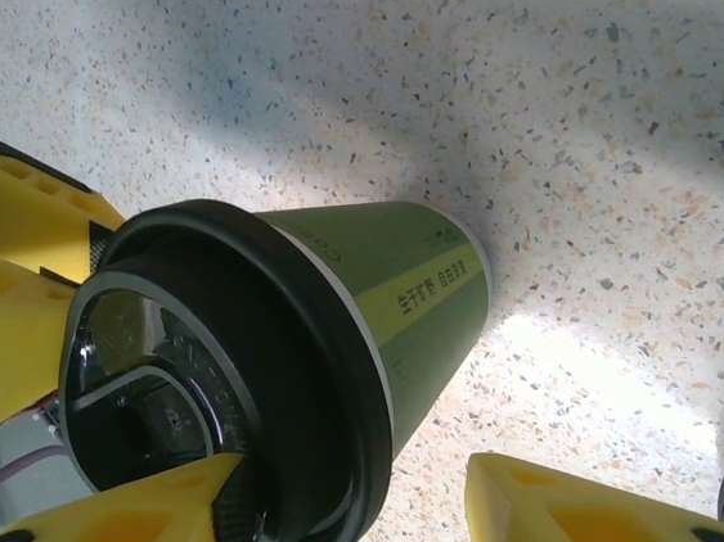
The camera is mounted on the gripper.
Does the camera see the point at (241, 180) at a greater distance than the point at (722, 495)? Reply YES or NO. YES
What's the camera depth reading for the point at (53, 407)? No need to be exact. around 434 millimeters
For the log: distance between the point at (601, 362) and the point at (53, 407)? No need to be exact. around 452 millimeters
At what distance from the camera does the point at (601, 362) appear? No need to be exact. around 170 millimeters
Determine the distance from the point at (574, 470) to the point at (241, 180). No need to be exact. around 188 millimeters
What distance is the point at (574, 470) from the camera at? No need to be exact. around 184 millimeters
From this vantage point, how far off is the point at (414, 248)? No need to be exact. around 139 millimeters
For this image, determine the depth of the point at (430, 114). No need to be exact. around 182 millimeters
